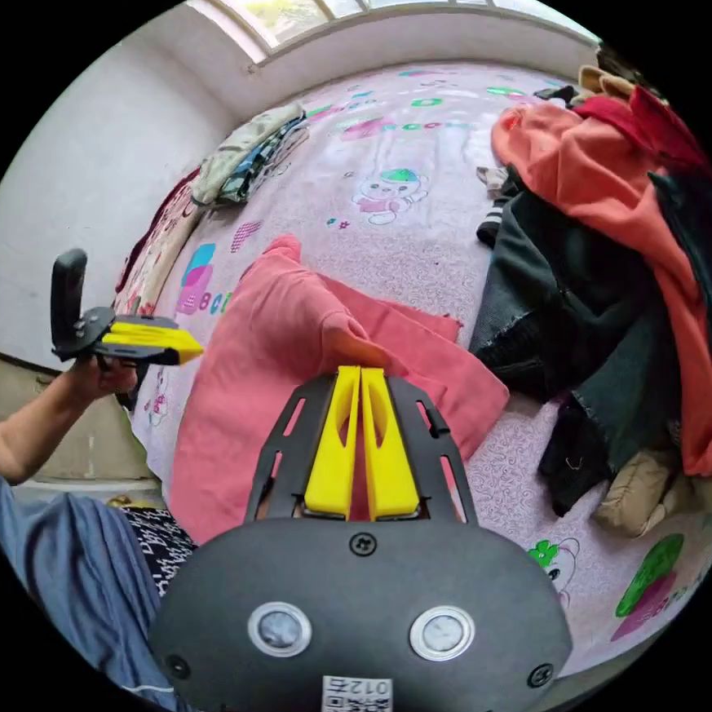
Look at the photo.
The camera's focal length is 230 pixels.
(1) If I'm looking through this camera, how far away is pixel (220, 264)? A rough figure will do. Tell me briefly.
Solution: Roughly 50 cm.
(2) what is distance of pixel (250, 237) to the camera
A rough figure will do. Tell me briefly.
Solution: About 48 cm from the camera.
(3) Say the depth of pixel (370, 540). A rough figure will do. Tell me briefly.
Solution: Depth: 4 cm.
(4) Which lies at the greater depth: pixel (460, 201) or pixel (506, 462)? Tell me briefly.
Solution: Looks like pixel (460, 201).
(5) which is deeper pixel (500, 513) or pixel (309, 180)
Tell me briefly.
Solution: I'd go with pixel (309, 180).
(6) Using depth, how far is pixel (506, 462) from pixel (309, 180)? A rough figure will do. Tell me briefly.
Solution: approx 66 cm
